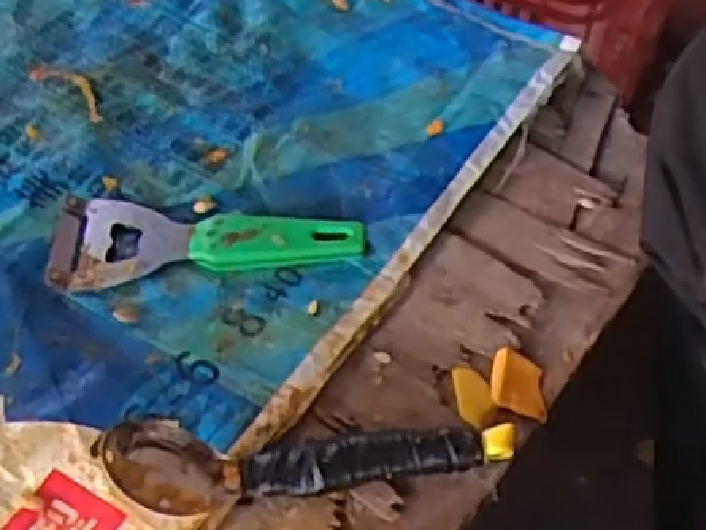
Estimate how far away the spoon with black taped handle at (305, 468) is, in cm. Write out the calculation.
Edge pixels: (89, 448), (484, 461)
True span ~ 16.2 cm
Span in pixels = sqrt((484 - 89)**2 + (461 - 448)**2) = 395 px
Focal length ~ 1030 px
Distance = focal length * true span / span in pixels = 1030 * 16.2 / 395 = 42.2 cm
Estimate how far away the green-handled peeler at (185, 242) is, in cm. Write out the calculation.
Edge pixels: (53, 235), (365, 252)
True span ~ 15.3 cm
Span in pixels = sqrt((365 - 53)**2 + (252 - 235)**2) = 312 px
Distance = focal length * true span / span in pixels = 1030 * 15.3 / 312 = 50.5 cm
